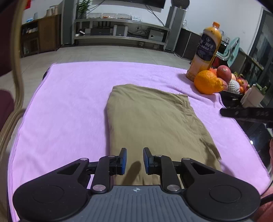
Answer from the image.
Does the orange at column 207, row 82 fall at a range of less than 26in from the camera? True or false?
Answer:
true
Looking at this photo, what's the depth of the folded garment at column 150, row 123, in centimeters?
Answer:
approximately 24.5cm
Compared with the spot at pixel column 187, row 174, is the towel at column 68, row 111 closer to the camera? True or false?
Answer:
false
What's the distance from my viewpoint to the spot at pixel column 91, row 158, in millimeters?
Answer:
approximately 205mm
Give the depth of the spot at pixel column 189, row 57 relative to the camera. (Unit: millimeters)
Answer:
approximately 2028mm
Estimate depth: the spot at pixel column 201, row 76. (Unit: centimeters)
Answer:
approximately 41.7cm
